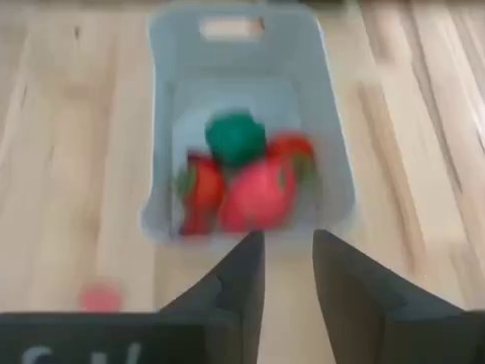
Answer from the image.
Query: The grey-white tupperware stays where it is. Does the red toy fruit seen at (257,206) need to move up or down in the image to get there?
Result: up
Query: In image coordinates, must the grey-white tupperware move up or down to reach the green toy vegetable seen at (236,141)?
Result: down
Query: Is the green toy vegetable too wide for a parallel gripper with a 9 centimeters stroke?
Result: no
